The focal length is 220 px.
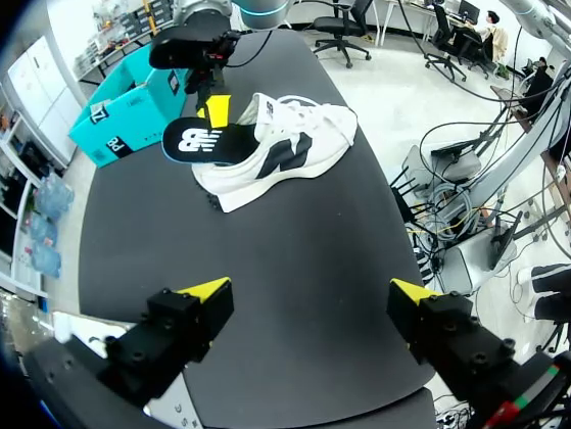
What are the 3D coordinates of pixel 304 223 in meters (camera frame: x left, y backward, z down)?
(-0.029, -0.323, 0.013)

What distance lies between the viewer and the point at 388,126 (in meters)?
1.406

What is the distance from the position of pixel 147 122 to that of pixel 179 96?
13.6 centimetres

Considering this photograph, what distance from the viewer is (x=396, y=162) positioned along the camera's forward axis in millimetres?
1242

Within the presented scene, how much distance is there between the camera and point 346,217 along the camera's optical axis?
32.1 centimetres

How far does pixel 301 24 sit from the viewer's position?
7.427 ft

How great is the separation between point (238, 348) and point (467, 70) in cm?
406.2

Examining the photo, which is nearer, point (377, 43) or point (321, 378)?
point (321, 378)

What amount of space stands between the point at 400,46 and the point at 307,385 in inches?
143.31

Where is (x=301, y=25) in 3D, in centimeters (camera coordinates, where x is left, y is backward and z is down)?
(-15.3, -228.0, -281.9)

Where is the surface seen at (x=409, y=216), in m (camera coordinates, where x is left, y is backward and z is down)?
(-0.613, -0.949, 0.011)

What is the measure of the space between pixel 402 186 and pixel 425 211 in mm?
180

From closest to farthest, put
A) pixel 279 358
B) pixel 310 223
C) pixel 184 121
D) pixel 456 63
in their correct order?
pixel 184 121
pixel 279 358
pixel 310 223
pixel 456 63

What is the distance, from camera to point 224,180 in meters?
0.291

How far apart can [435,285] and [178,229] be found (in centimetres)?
104.1

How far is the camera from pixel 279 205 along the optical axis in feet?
1.110

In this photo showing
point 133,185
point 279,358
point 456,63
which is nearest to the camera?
point 279,358

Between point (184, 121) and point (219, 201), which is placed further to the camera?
point (219, 201)

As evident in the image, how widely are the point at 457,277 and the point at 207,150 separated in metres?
1.012

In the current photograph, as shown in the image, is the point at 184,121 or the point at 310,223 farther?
the point at 310,223

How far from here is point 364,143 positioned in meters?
0.377

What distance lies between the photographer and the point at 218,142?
0.817 feet

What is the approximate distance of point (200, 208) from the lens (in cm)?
34.8
